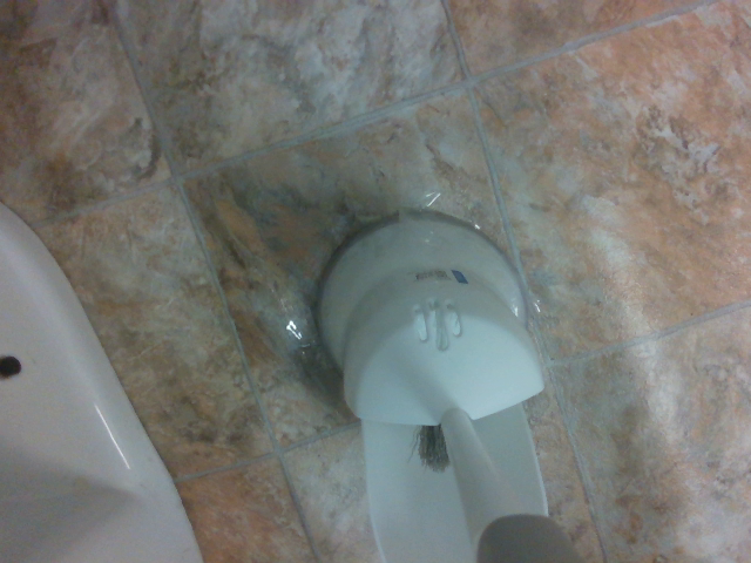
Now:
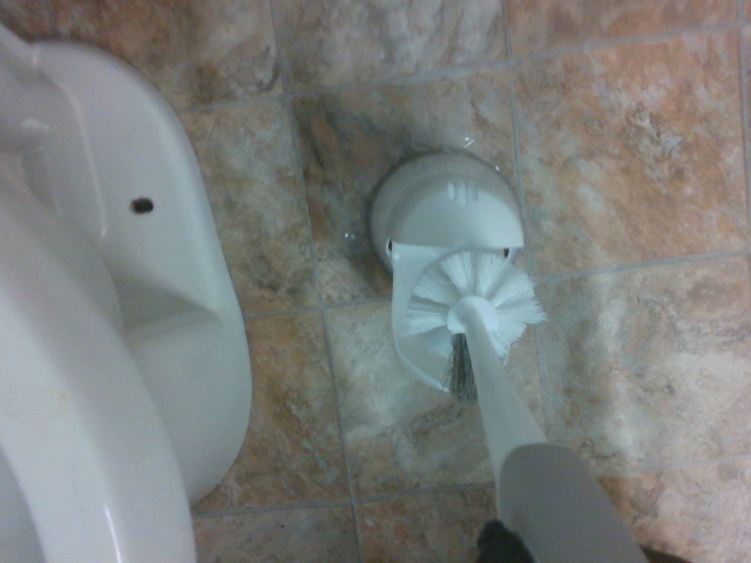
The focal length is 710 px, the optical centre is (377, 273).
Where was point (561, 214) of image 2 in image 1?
[573, 273]
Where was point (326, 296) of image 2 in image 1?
[281, 436]
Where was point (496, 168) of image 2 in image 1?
[476, 226]
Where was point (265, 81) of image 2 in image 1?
[143, 164]
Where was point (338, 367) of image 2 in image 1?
[314, 524]
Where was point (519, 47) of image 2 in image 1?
[478, 62]
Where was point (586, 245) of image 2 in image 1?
[614, 308]
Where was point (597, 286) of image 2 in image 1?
[639, 359]
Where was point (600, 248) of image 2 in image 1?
[633, 308]
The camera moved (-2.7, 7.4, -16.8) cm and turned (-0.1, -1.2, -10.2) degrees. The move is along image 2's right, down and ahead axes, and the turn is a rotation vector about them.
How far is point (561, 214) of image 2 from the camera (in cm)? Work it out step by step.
Match in image 1: (573, 273)
Lens distortion: small
Corrected for the turn = (573, 273) rotated by (0.1, 1.2, 10.2) degrees = (586, 308)
Disparity in y = 308 - 214 = 94 px
Pixels from centre = 308 - 273 = 35 px
Depth = (focal length × move down - pixels from centre × move ahead) / disparity = (710 × 7.4 - 35 × (-16.8)) / 94 = (5254 - (-588)) / 94 = 5842 / 94 = 62.1 cm
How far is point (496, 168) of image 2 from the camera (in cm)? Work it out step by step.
Match in image 1: (476, 226)
Lens distortion: small
Corrected for the turn = (476, 226) rotated by (0.1, 1.2, 10.2) degrees = (498, 244)
Disparity in y = 244 - 168 = 76 px
Pixels from centre = 244 - 273 = -29 px
Depth = (focal length × move down - pixels from centre × move ahead) / disparity = (710 × 7.4 - (-29) × (-16.8)) / 76 = (5254 - 487.2) / 76 = 4766.8 / 76 = 62.7 cm
